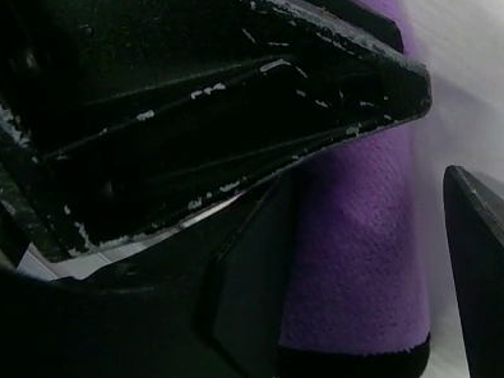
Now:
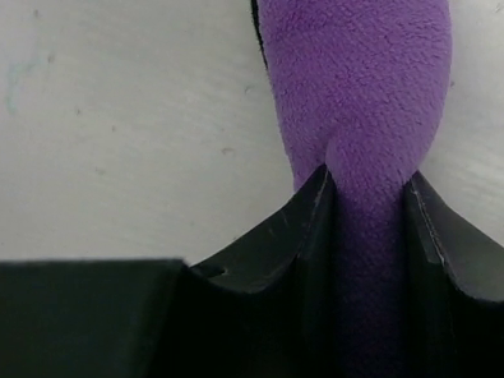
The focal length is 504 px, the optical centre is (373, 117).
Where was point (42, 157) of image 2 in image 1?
[453, 10]
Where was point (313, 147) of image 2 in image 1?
moved
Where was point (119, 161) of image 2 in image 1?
out of view
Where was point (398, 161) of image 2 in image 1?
moved
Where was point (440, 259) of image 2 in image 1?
on the gripper
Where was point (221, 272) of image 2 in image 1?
on the gripper
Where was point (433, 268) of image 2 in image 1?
on the gripper
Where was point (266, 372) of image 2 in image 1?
on the gripper
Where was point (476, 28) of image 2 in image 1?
out of view
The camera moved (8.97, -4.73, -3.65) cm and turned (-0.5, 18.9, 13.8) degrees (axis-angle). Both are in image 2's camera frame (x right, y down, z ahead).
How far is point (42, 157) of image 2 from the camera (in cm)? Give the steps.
Match in image 1: (453, 10)
Lens distortion: too large to triangulate
Depth by eye: about 18.6 cm
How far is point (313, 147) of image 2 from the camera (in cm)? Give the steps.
Match in image 1: it moved, so can't triangulate
Depth by eye: about 14.2 cm
